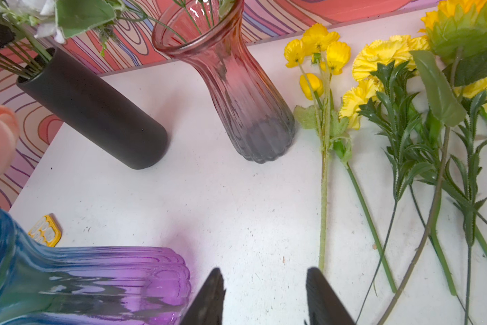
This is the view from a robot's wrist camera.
Operator: distance from fingertips to the sunflower at x=470, y=19? No need to be exact. Don't use digits.
Robot: Thirteen inches.
